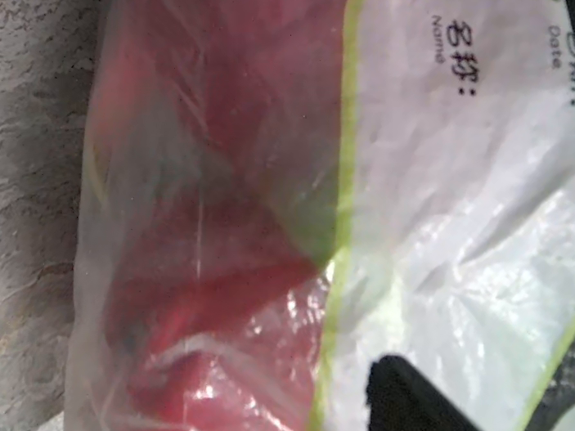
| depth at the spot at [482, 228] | 14cm |
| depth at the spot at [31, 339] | 19cm |
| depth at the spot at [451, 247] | 13cm |
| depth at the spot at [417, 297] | 13cm |
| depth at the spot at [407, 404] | 10cm |
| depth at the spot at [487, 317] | 15cm |
